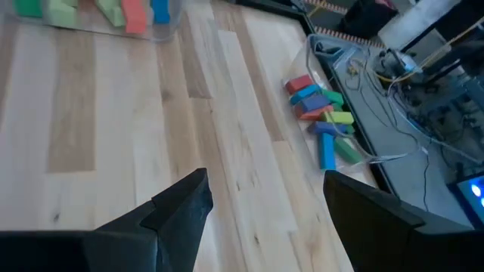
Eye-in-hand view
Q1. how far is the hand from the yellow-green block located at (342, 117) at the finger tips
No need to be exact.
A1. The gap from the gripper tips to the yellow-green block located at (342, 117) is around 18 inches.

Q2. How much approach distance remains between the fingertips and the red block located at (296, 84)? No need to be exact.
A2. Looking down the gripper's axis, the fingertips are behind the red block located at (296, 84) by 17 inches.

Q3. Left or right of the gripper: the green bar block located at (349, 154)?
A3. The lateral correction needed for the green bar block located at (349, 154) is to the right.

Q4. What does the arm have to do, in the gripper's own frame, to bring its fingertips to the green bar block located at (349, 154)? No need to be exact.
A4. The fingertips will meet the green bar block located at (349, 154) after a gripper-frame move of 7 inches to the right, 6 inches down and 13 inches forward.

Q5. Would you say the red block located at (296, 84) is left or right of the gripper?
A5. The red block located at (296, 84) lies to the gripper's right.

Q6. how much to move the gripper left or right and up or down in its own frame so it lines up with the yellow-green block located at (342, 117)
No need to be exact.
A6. The in-plane displacement from the gripper axis to the yellow-green block located at (342, 117) amounts to 7 inches to the right and 3 inches down.

